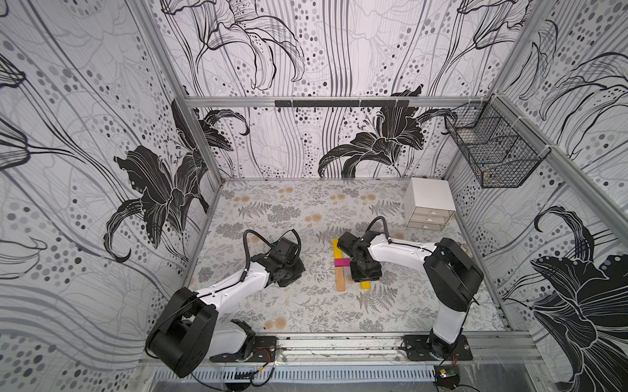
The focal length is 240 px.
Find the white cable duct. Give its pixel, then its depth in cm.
(331, 372), 71.5 cm
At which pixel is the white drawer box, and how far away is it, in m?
(430, 207), 0.922 m
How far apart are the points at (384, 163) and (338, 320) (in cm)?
76.0
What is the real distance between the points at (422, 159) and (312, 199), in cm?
58.3
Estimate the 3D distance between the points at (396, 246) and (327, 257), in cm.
42.1
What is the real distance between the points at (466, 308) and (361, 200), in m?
0.713
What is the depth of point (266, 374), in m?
0.719
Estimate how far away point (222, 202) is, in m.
1.149
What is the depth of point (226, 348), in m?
0.585
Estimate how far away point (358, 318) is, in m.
0.813
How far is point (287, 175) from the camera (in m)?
1.266
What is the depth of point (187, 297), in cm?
44.3
